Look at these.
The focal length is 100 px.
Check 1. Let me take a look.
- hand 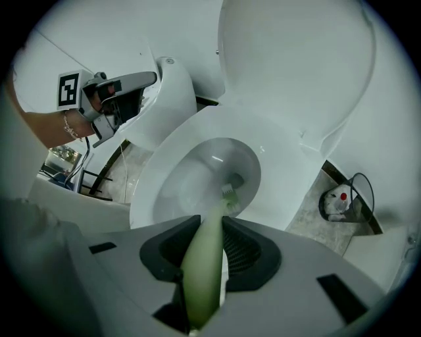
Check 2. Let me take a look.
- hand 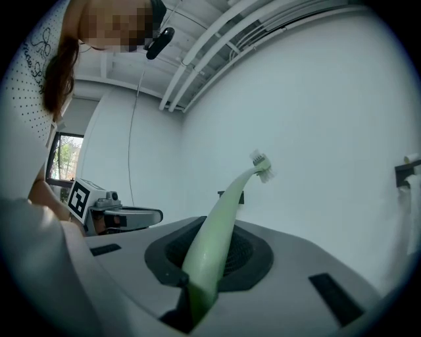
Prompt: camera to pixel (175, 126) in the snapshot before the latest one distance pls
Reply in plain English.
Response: The camera is 27 in from pixel (175, 126) in the snapshot before the latest one.

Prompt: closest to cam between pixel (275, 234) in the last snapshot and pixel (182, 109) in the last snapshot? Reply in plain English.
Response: It looks like pixel (275, 234) in the last snapshot is nearer.

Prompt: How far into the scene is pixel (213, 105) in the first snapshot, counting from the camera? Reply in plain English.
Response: It's roughly 35 in from the lens.

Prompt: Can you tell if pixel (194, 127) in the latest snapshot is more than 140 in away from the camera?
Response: No.

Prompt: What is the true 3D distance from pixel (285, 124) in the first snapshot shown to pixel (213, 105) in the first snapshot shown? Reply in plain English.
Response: Approximately 35 in.

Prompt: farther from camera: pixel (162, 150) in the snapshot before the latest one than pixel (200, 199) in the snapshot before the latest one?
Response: No.

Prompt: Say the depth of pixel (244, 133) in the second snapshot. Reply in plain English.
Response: 29 in, roughly.

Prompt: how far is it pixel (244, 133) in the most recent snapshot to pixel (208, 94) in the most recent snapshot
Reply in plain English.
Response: 40 in or so.

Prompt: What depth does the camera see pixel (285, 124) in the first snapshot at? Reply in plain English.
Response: 8 in or so.

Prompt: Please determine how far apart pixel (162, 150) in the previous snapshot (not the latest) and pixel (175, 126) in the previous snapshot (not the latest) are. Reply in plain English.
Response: Approximately 20 in.

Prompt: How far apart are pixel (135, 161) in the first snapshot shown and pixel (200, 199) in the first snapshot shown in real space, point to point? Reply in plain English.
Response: I get 39 in.

